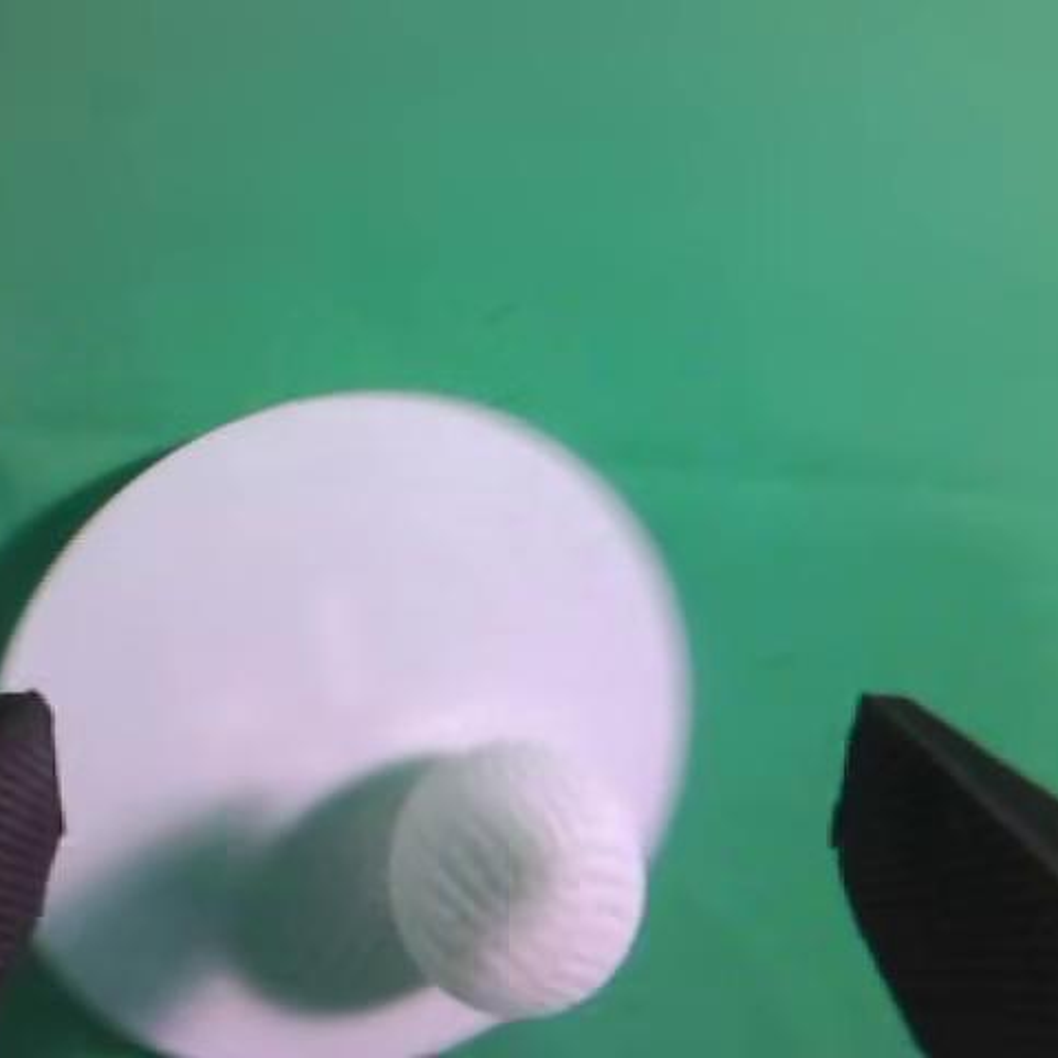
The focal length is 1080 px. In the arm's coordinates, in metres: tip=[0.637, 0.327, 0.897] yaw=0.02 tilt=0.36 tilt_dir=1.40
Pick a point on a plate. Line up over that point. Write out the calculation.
Plate: pixel (331, 664)
Spot straight below the gripper: (424, 661)
Error right in the image ~ -0.017 m
Error up in the image ~ -0.001 m
Image right, in the arm's axes = (cos(yaw), sin(yaw)) = (cos(0.02), sin(0.02)) = (1.000, 0.020)
Image up, in the arm's axes = (-sin(yaw), cos(yaw)) = (-0.020, 1.000)
Move = error right * image right + error up * image up = -0.017 * (1.000, 0.020) + (-0.001) * (-0.020, 1.000) = (-0.017, -0.001) m
New position = tip + move = (0.637, 0.327) + (-0.017, -0.001) = (0.620, 0.326) m
Distance to move = sqrt((-0.017)**2 + (-0.001)**2) = 0.017 m
Lined up already (within 0.02 m)? 0.017 < 0.02, so yes
